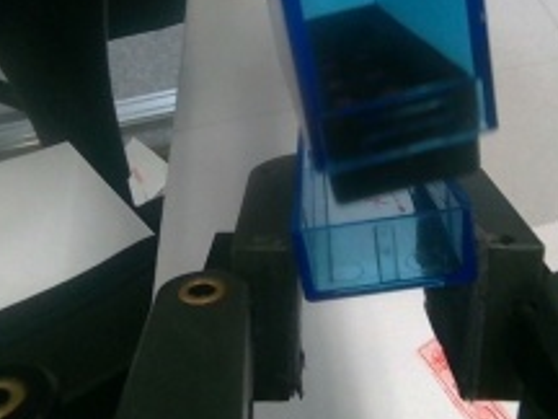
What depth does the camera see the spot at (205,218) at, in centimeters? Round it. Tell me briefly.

Maybe 24 cm.

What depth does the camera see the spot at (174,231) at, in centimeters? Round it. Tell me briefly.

Maybe 24 cm.

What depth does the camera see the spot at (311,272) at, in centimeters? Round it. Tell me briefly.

Maybe 8 cm.

